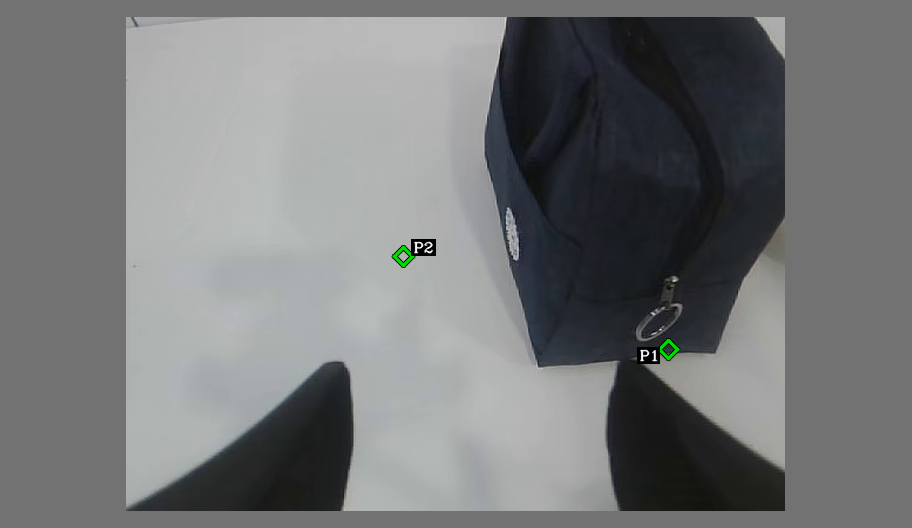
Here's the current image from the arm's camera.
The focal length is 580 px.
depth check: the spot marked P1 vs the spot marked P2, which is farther the spot marked P2
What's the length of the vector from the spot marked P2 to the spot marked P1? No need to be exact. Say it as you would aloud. nineteen centimetres
